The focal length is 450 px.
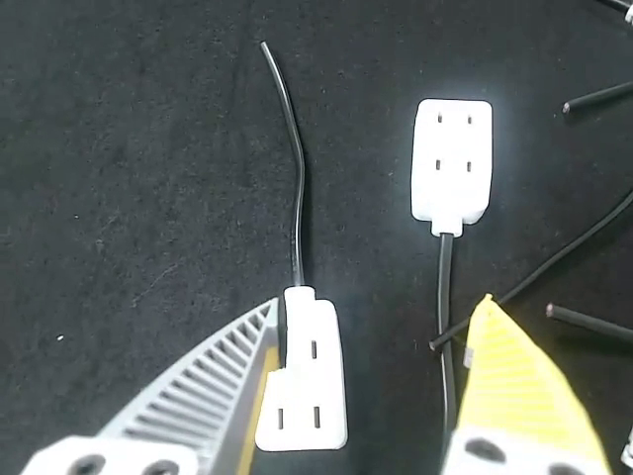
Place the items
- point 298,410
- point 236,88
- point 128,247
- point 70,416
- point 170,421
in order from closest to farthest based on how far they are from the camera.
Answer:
point 170,421, point 298,410, point 70,416, point 128,247, point 236,88

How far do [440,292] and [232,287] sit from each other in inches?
3.23

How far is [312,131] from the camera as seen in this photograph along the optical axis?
0.207m

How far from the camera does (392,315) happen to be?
0.570 ft

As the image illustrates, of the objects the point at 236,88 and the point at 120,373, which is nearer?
the point at 120,373

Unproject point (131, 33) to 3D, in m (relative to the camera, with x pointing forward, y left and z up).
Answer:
(0.238, 0.092, 0.105)

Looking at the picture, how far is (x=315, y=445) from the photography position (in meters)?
0.142

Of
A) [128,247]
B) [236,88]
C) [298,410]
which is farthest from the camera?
[236,88]

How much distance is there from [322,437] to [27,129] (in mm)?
199

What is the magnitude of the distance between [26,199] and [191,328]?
102 mm

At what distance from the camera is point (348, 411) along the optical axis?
16.3cm

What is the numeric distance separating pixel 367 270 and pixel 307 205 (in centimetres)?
3.8

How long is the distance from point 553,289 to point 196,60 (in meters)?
0.193

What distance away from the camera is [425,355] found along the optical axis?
168mm

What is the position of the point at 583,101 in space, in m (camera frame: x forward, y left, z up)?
(0.198, -0.122, 0.057)

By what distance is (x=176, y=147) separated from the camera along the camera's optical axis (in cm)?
20.9

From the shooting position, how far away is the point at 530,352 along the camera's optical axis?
0.097m

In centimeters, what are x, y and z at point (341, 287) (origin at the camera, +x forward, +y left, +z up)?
(17.9, -1.4, -2.2)

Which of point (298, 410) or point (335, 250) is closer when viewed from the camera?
point (298, 410)

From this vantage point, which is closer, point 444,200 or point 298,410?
point 298,410

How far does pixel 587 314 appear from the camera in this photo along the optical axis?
16.9 cm

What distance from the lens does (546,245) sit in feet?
0.588

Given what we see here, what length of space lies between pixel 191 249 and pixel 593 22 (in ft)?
0.719
